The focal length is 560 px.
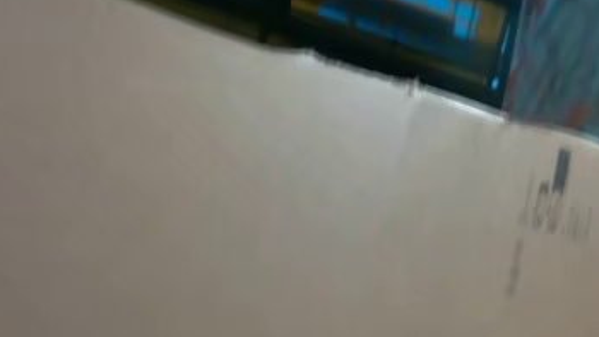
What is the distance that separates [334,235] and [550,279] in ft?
1.032

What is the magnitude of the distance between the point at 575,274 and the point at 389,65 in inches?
82.75

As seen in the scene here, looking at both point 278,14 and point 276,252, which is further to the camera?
point 278,14

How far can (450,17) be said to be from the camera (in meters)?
2.790

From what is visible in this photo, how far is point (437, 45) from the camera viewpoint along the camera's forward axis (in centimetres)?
276.9

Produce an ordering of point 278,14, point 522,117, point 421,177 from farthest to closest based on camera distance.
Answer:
point 278,14 > point 522,117 > point 421,177

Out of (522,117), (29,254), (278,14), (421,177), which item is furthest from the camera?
(278,14)

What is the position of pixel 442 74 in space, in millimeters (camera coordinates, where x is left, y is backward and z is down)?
(-724, -2755, -476)

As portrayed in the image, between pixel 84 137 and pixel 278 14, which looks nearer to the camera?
pixel 84 137

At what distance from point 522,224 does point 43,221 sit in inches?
24.11

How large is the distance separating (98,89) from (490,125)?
1.714 feet

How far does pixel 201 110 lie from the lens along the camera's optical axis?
734 millimetres

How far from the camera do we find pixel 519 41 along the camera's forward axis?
2.667 metres

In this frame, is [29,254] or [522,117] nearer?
[29,254]

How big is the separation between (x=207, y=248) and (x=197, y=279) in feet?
0.127

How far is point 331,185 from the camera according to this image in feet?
2.399

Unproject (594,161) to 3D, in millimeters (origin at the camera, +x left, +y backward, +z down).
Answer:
(-444, -784, -11)

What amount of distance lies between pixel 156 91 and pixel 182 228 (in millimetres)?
177

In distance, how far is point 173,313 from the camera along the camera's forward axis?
0.679m

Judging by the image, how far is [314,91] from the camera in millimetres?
755

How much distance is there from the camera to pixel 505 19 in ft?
9.263

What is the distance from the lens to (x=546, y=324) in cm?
72.5

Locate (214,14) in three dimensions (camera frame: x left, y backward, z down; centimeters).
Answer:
(38.3, -269.5, -71.7)
